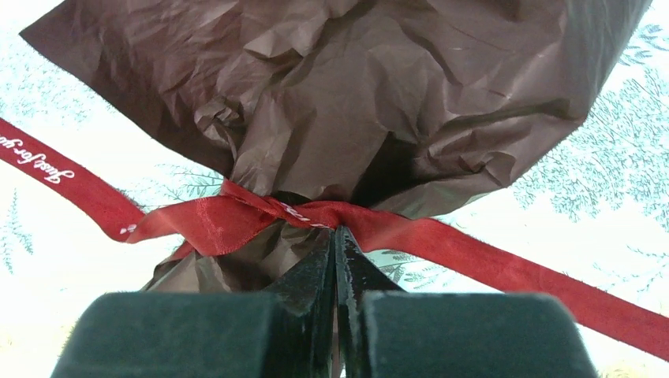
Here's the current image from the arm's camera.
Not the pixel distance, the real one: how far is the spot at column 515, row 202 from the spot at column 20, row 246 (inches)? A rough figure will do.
Roughly 13 inches.
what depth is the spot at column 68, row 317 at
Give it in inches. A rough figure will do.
Roughly 9 inches.
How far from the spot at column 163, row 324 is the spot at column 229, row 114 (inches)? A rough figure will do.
Roughly 8 inches.
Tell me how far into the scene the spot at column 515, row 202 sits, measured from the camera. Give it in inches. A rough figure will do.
Roughly 9 inches.
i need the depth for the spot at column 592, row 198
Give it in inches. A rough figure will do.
Roughly 8 inches.
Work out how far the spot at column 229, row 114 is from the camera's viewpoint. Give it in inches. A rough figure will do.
Roughly 9 inches.
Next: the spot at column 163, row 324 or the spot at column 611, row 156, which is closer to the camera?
The spot at column 163, row 324.
